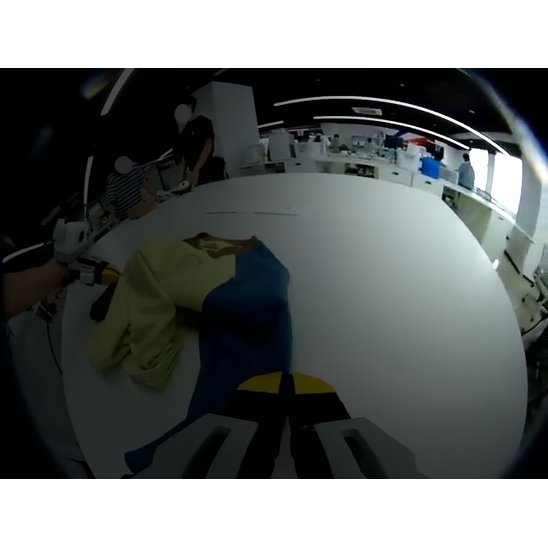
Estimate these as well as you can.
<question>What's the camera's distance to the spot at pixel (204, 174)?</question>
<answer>1071mm.</answer>
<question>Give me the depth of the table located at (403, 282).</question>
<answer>180mm.</answer>
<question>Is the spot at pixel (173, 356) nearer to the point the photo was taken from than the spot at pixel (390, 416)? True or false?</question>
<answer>False.</answer>
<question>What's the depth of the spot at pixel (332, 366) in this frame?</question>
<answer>129mm.</answer>
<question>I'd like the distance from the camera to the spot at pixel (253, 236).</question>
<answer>271mm.</answer>
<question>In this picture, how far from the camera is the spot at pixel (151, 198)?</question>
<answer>865mm.</answer>
